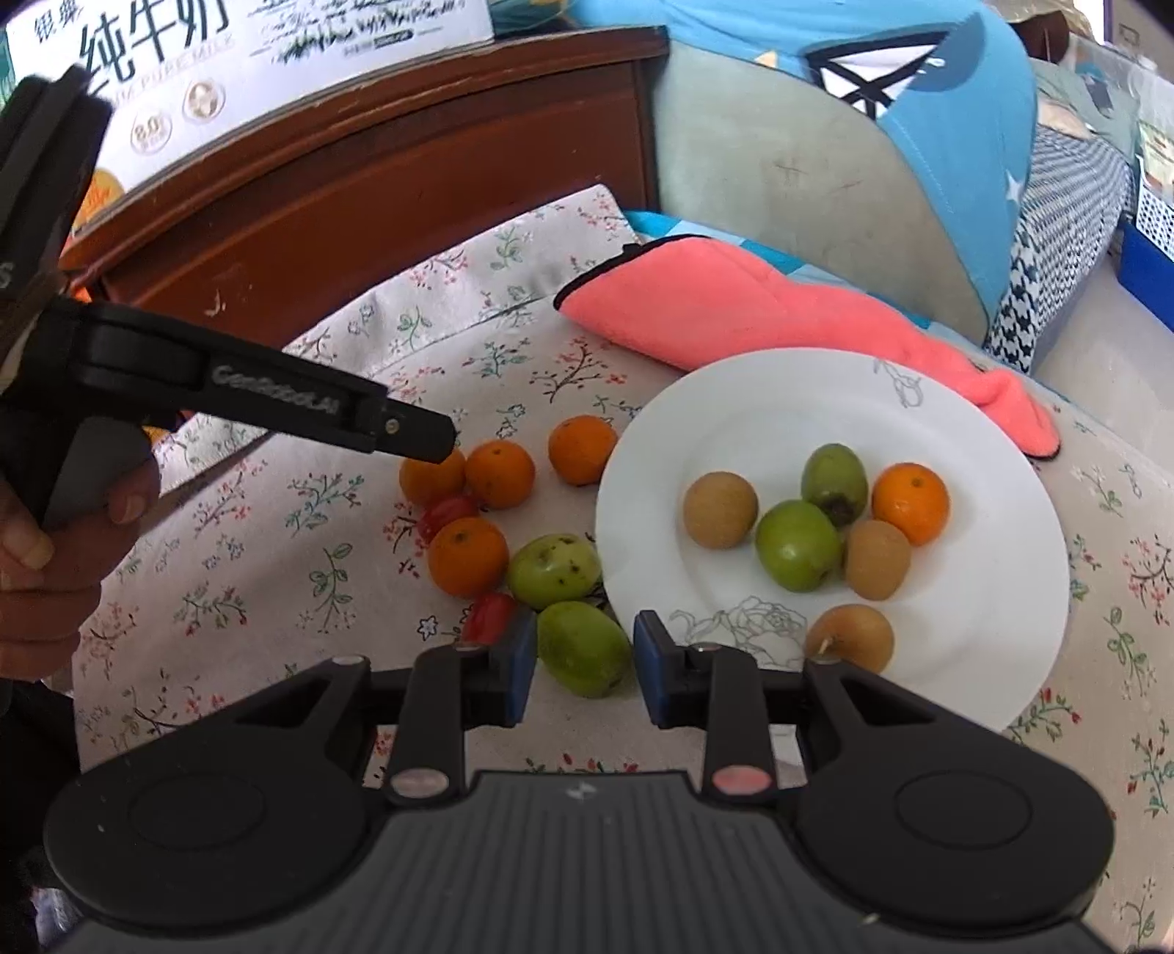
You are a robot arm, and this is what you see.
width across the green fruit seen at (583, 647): 0.035 m
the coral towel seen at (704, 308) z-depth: 0.282 m
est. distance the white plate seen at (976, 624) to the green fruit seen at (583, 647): 0.152 m
